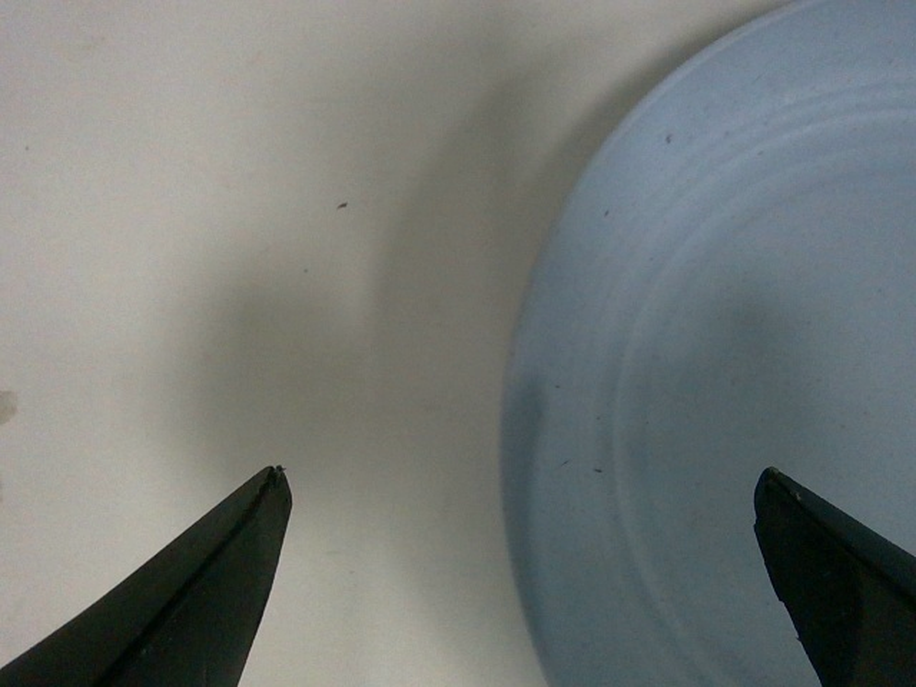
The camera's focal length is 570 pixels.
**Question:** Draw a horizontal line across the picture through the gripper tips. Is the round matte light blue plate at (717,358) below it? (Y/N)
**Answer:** N.

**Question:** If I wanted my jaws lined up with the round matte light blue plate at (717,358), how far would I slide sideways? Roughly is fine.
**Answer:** 0.06 m to the right.

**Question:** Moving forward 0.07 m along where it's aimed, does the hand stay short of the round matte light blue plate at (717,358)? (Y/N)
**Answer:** N.

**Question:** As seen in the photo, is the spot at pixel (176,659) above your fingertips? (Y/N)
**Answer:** N.

